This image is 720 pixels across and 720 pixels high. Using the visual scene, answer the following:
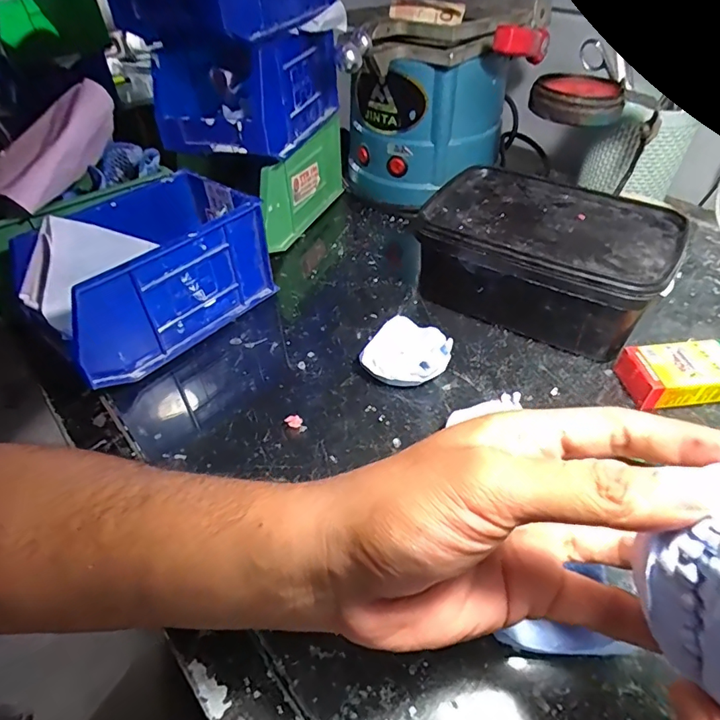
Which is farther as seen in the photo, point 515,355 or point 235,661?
point 515,355

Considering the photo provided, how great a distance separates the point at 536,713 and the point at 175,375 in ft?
1.00

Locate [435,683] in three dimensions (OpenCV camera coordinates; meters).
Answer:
(0.034, 0.147, 0.214)

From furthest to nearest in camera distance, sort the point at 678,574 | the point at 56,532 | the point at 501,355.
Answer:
1. the point at 501,355
2. the point at 56,532
3. the point at 678,574

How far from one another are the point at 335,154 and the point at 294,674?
473 millimetres

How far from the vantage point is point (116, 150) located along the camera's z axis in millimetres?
414

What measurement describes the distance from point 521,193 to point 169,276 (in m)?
0.29

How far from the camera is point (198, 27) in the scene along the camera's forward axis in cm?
36.0

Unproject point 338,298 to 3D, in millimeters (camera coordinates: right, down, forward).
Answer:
(-19, -54, 419)

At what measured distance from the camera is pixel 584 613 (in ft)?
0.56

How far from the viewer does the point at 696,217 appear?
50.5cm

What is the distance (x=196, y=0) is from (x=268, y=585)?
15.43 inches

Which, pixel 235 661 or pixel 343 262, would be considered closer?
pixel 235 661

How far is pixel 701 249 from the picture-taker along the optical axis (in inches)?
17.86

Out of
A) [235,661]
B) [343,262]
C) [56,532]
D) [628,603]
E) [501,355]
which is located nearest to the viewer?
[628,603]

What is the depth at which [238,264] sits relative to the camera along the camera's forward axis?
0.38m

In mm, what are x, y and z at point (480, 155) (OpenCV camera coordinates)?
(126, -214, 496)

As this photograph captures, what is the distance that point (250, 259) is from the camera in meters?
0.38

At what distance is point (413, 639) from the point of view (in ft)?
0.54

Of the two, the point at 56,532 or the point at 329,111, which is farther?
the point at 329,111

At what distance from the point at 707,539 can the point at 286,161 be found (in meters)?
0.42

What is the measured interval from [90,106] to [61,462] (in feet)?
0.87

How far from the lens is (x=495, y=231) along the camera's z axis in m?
0.36
